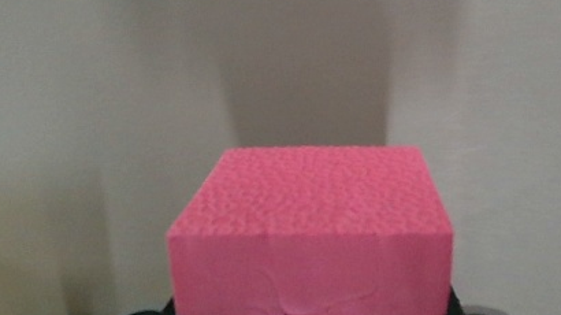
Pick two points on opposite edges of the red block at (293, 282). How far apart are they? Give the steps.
Actual size ≈ 5.8 cm
Edges: (173, 282), (449, 282)
Size in the image = 449 - 173 = 276 px
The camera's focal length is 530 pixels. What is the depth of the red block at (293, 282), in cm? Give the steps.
Depth = focal length × actual size / size in the image = 530 × 5.8 / 276 = 11.1 cm
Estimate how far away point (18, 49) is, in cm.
22.9
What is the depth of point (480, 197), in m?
0.231
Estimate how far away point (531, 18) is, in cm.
21.1
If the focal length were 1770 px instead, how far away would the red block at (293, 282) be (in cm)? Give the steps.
Depth = focal length × actual size / size in the image = 1770 × 5.8 / 276 = 37.2 cm
